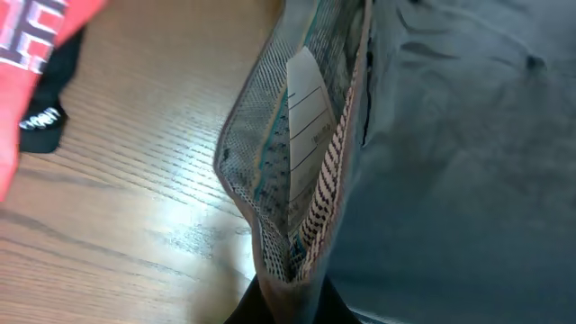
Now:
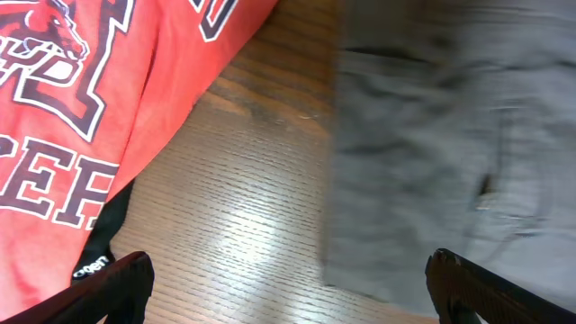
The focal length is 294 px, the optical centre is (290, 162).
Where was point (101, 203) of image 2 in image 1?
[49, 45]
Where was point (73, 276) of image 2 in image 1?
[20, 126]
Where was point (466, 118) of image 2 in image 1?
out of view
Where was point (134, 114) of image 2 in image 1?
out of view
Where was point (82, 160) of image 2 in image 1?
out of view
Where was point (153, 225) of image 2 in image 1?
[108, 81]
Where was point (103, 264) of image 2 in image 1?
[55, 118]
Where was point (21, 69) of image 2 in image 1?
out of view
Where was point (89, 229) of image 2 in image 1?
[38, 72]
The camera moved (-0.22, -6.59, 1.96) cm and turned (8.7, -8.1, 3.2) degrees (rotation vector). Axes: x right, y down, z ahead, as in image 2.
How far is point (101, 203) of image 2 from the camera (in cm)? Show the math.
Match in image 1: (49, 45)
Lens distortion: small
With the camera's turn undone = (49, 45) rotated by (-8.7, 8.1, -3.2) degrees = (115, 113)
Shift in y = 113 − 203 = -90 px
Pixels from centre = 113 − 162 = -49 px
Depth = (focal length × move down − pixels from centre × move ahead) ÷ shift = (294 × (-6.59) − (-49) × 1.96) ÷ (-90) = (-1937.46 − (-96.04)) ÷ (-90) = -1841.42 ÷ (-90) = 20.5 cm
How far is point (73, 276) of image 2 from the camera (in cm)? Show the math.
Match in image 1: (20, 126)
Lens distortion: small
With the camera's turn undone = (20, 126) rotated by (-8.7, 8.1, -3.2) degrees = (89, 185)
Shift in y = 185 − 276 = -91 px
Pixels from centre = 185 − 162 = 23 px
Depth = (focal length × move down − pixels from centre × move ahead) ÷ shift = (294 × (-6.59) − 23 × 1.96) ÷ (-91) = (-1937.46 − 45.08) ÷ (-91) = -1982.54 ÷ (-91) = 21.8 cm
